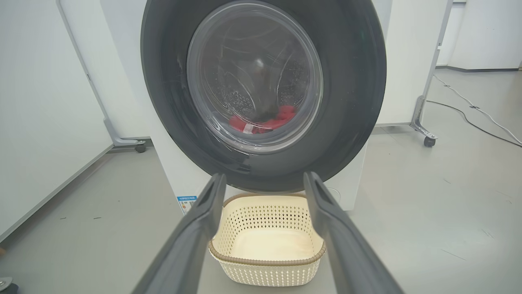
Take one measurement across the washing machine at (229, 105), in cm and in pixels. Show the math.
Actual size ≈ 53.4 cm
Edges: (139, 105), (381, 105)
Size in the image = 381 - 139 = 242 px
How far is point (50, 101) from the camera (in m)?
0.788
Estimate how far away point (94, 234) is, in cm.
68.9
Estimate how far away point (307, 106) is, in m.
0.492
